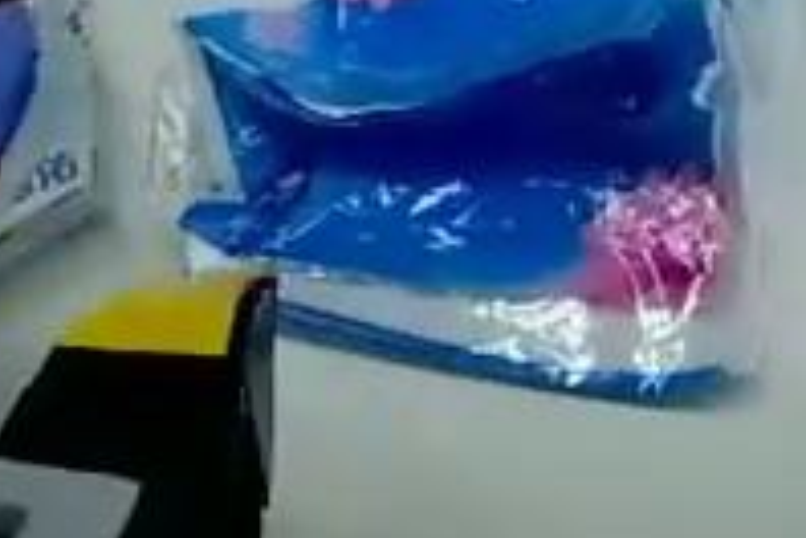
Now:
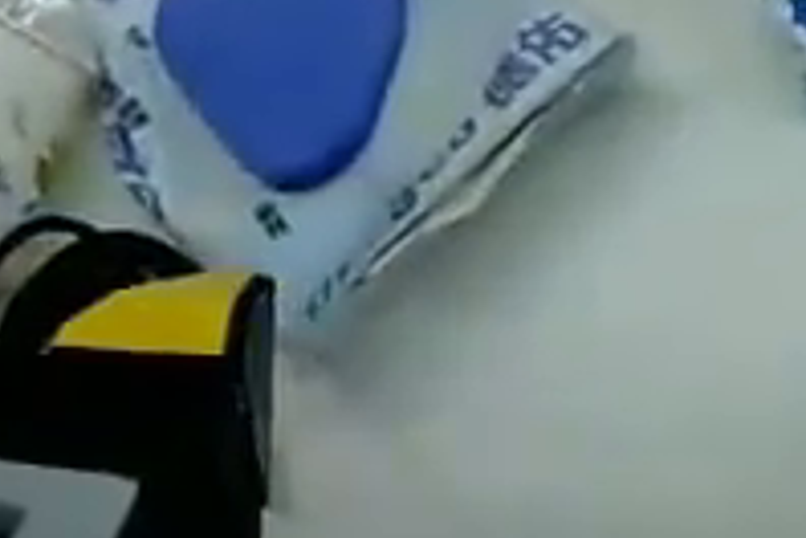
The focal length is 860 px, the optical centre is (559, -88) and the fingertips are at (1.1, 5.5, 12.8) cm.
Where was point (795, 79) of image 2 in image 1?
[178, 269]
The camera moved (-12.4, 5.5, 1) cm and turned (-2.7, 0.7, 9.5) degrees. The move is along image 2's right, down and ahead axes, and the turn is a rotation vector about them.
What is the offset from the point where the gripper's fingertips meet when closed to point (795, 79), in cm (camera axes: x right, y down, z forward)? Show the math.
Same point in image 1: (178, 269)
Lens distortion: too large to triangulate
Depth ≈ 17.8 cm
Right of the camera ≈ 5.1 cm
Down from the camera ≈ 3.6 cm
From the fingertips = (right, down, depth) − fingertips = (5.1, 3.6, 17.8) − (1.1, 5.5, 12.8) = (4.0, -1.9, 5.0) cm
Between the fingers? no
